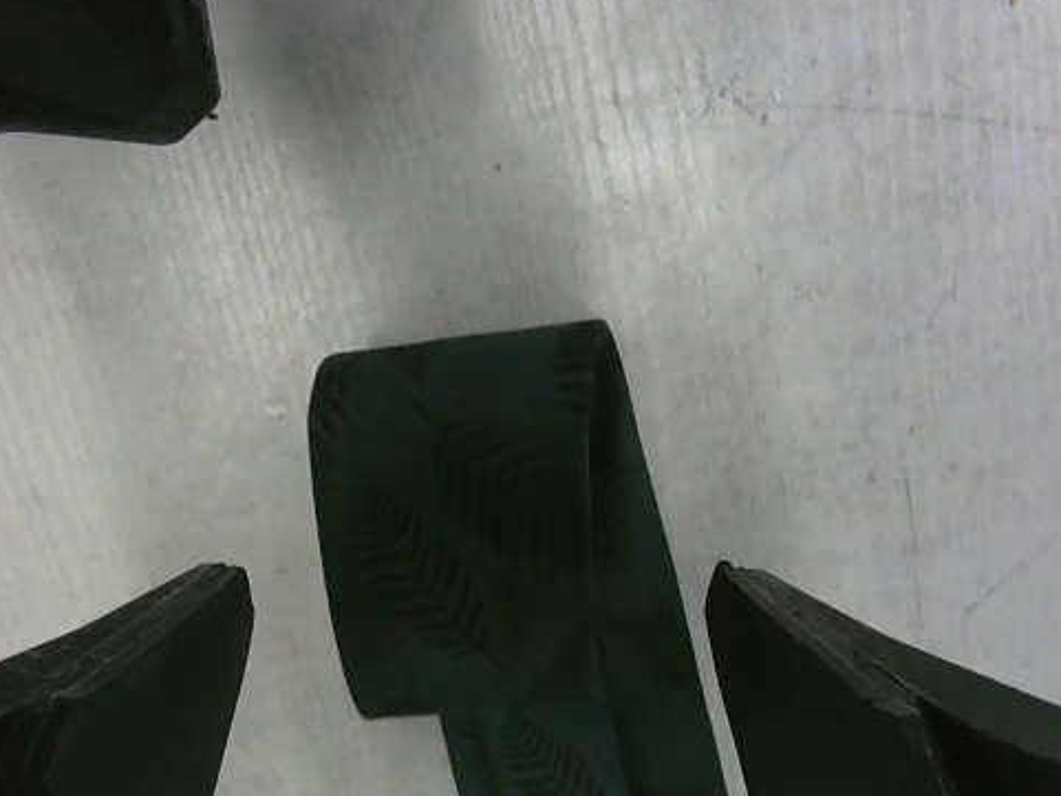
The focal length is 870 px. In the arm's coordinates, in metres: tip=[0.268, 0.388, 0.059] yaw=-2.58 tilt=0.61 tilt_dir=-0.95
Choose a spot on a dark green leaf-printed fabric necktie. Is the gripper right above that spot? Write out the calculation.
Dark green leaf-printed fabric necktie: pixel (506, 592)
Spot straight below the gripper: (462, 561)
Error right in the picture ≈ 0.008 m
Error up in the picture ≈ -0.005 m
Picture right, in the arm's axes = (cos(yaw), sin(yaw)) = (cos(-2.58), sin(-2.58)) = (-0.846, -0.533)
Picture up, in the arm's axes = (-sin(yaw), cos(yaw)) = (0.533, -0.846)
Move = error right × picture right + error up × picture up = 0.008 × (-0.846, -0.533) + (-0.005) × (0.533, -0.846) = (-0.009, 0.000) m
New position = tip + move = (0.268, 0.388) + (-0.009, 0.000) = (0.259, 0.388) m
Length of the move = √((-0.009)² + 0.000²) = 0.009 m
Lined up (within 0.02 m)? 0.009 < 0.02, so yes
